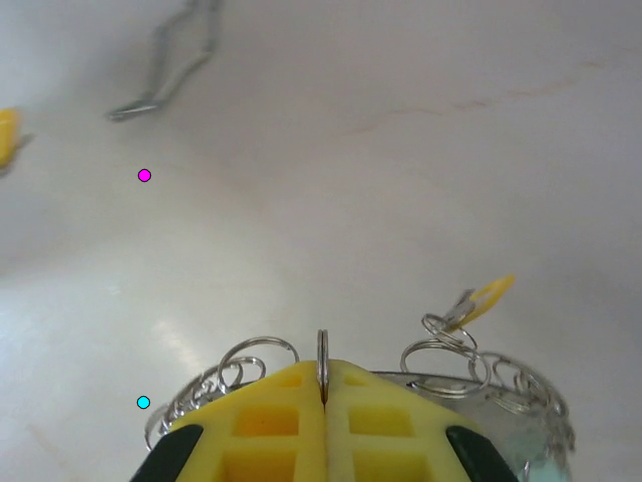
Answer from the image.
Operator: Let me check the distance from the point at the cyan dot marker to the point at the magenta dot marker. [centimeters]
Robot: 14.5 cm.
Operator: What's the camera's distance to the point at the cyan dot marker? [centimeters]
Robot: 23.6 cm.
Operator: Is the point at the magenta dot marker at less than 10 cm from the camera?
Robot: No.
